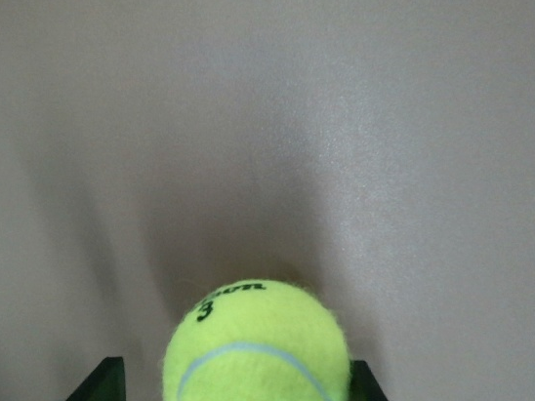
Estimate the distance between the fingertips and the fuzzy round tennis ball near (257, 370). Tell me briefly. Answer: My estimate: 1.9 inches.
